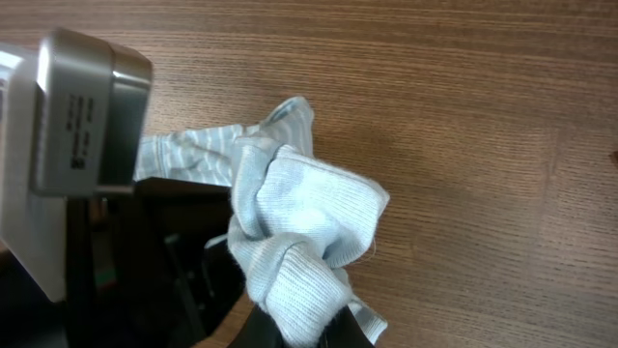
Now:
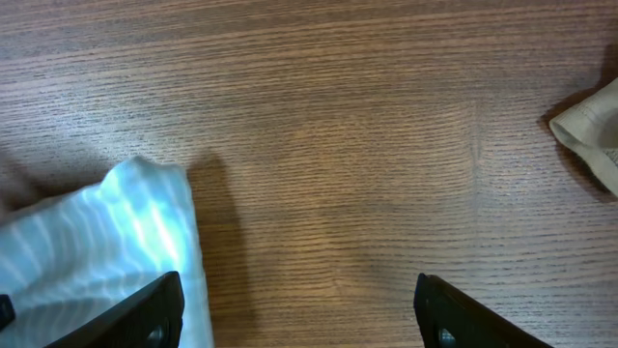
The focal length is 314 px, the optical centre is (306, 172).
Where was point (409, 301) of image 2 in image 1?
[469, 275]
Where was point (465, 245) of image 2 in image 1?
[526, 241]
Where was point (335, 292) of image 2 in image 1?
[410, 254]
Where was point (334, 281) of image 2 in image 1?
[411, 246]
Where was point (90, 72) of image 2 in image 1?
[264, 50]
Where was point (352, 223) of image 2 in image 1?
[436, 203]
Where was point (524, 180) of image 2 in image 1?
[588, 200]
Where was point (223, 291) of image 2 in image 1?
hidden
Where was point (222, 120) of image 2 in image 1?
[354, 104]
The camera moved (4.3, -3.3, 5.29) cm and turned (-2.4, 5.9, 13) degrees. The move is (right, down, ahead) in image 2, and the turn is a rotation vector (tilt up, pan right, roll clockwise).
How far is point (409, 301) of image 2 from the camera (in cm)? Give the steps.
Same point in image 1: (469, 275)
Lens distortion: small
With the camera's turn undone = (469, 275) rotated by (2.4, -5.9, -13) degrees = (445, 223)
Disparity in y = 223 - 301 = -78 px
Pixels from centre = 223 - 172 = 51 px
Depth = (focal length * move down - pixels from centre * move ahead) / disparity = (314 * (-3.3) - 51 * 5.29) / (-78) = (-1036.2 - 269.79) / (-78) = -1305.99 / (-78) = 16.7 cm
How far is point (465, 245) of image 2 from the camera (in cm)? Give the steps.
Same point in image 1: (526, 241)
Lens distortion: small
With the camera's turn undone = (526, 241) rotated by (2.4, -5.9, -13) degrees = (488, 179)
Disparity in y = 179 - 245 = -66 px
Pixels from centre = 179 - 172 = 7 px
Depth = (focal length * move down - pixels from centre * move ahead) / disparity = (314 * (-3.3) - 7 * 5.29) / (-66) = (-1036.2 - 37.03) / (-66) = -1073.23 / (-66) = 16.3 cm
